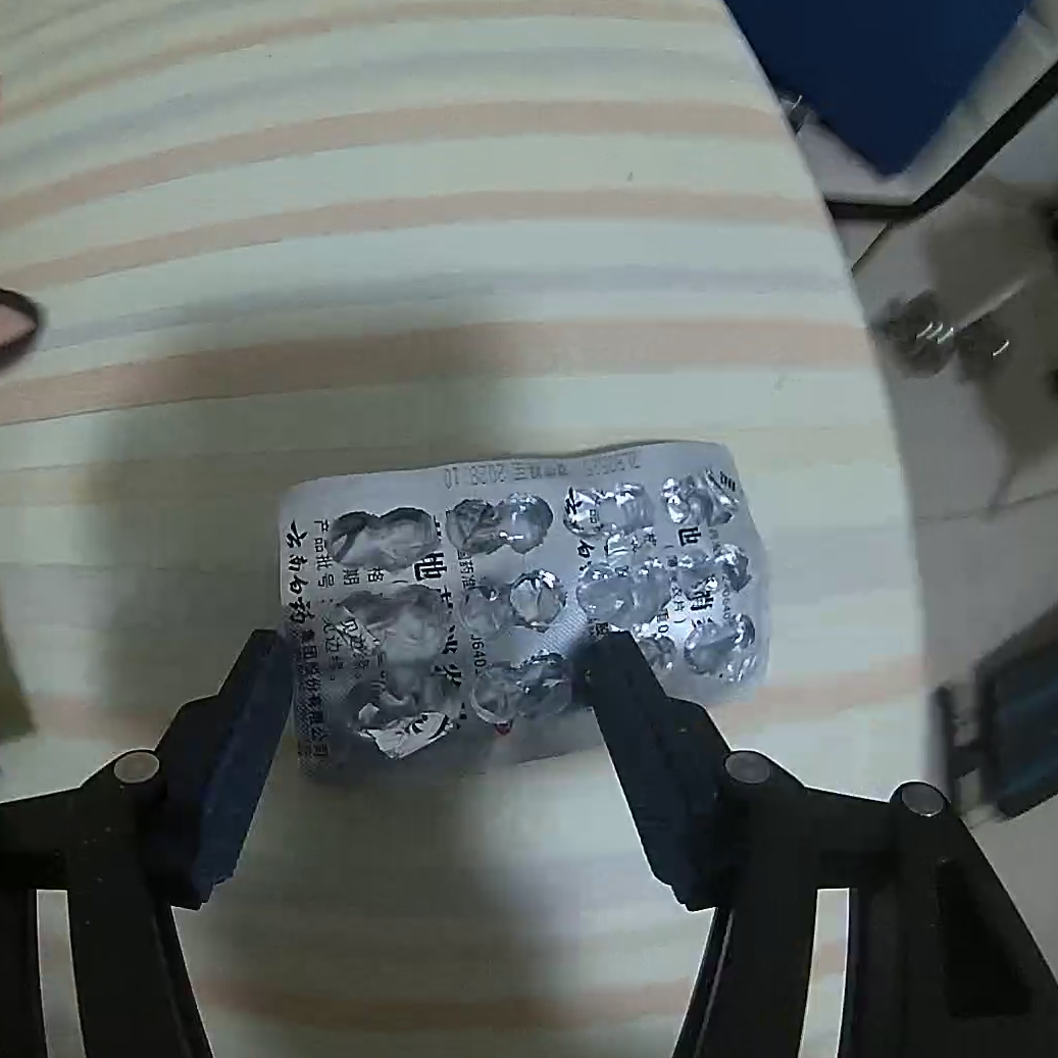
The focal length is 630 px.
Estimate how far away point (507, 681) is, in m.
0.115
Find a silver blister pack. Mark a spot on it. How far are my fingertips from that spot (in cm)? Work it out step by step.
Where the fingertips would meet: at (446, 655), depth ≈ 12.9 cm
Silver blister pack: at (442, 597), depth ≈ 12.0 cm
Ahead = object depth − fingertip depth = 12.0 − 12.9 = -0.9 cm
Right of the fingertips ≈ -0.1 cm
Down from the fingertips ≈ -1.4 cm
Distance = √(ahead² + right² + down²) = √((-0.9)² + (-0.1)² + (-1.4)²) = 1.7 cm
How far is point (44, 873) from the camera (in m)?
0.053
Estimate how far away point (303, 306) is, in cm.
14.9
